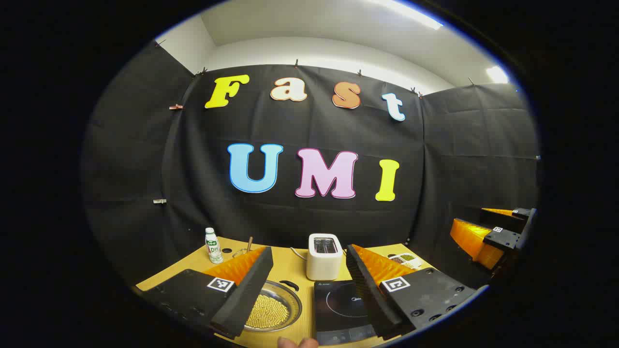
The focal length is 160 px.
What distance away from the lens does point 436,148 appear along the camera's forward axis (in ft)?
2.607

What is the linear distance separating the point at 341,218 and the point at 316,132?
1.910 ft

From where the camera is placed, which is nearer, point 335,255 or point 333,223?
point 335,255

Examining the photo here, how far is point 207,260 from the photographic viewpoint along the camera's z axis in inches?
19.58

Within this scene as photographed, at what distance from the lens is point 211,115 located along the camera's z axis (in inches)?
32.73

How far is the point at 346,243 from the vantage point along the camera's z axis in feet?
2.781

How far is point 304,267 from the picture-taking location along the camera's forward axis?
57.8cm

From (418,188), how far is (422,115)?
26.93 inches

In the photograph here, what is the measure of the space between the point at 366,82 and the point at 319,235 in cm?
118.6

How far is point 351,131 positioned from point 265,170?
568 mm

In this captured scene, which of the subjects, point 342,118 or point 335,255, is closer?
point 335,255

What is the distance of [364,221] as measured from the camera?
0.855 meters

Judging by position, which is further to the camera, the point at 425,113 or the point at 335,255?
the point at 425,113

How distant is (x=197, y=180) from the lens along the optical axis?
0.806 metres

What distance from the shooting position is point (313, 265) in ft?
1.503

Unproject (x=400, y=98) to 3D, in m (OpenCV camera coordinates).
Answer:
(0.722, -0.706, 0.899)

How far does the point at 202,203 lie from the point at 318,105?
3.326 feet

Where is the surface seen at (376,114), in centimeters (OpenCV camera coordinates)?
(45.6, -48.3, 88.4)

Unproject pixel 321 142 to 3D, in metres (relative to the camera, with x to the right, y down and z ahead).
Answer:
(0.074, -0.228, 0.863)

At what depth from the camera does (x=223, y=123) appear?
0.835 m

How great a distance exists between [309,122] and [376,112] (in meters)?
0.474
